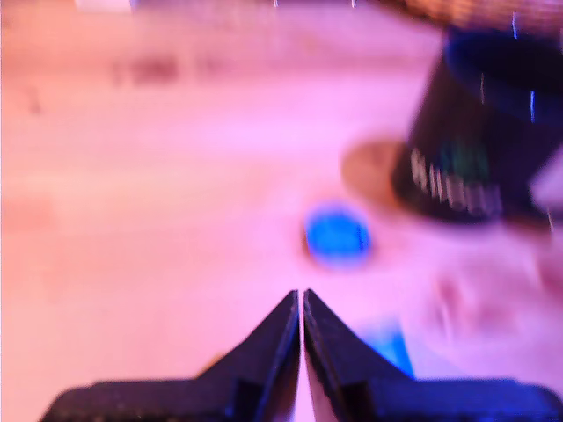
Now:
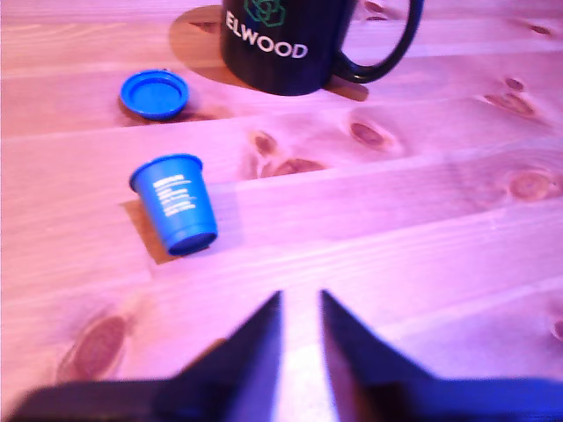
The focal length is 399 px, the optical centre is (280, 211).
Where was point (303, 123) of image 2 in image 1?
[487, 269]
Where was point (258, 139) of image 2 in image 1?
[443, 289]
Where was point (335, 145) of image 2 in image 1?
[526, 298]
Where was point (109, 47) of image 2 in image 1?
[290, 181]
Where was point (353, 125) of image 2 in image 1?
[541, 272]
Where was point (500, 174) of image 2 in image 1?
out of view
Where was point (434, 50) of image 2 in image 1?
out of view
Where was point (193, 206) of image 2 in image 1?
hidden
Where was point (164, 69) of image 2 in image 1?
[341, 205]
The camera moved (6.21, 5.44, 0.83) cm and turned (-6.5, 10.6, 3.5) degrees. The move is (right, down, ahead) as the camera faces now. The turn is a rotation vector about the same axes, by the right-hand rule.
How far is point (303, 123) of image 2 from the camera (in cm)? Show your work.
Match in image 1: (487, 269)
Lens distortion: small
With the camera's turn undone = (487, 269) rotated by (6.5, -10.6, -3.5) degrees = (401, 211)
Shift in x = 401 - 303 = 98 px
Pixels from centre = 401 - 280 = 121 px
Depth = (focal length * move right - pixels from centre * move ahead) / shift = (399 * 6.21 - 121 * 0.83) / 98 = (2477.79 - 100.43) / 98 = 2377.36 / 98 = 24.3 cm
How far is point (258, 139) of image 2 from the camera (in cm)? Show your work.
Match in image 1: (443, 289)
Lens distortion: small
With the camera's turn undone = (443, 289) rotated by (6.5, -10.6, -3.5) degrees = (363, 233)
Shift in x = 363 - 258 = 105 px
Pixels from centre = 363 - 280 = 83 px
Depth = (focal length * move right - pixels from centre * move ahead) / shift = (399 * 6.21 - 83 * 0.83) / 105 = (2477.79 - 68.89) / 105 = 2408.9 / 105 = 22.9 cm
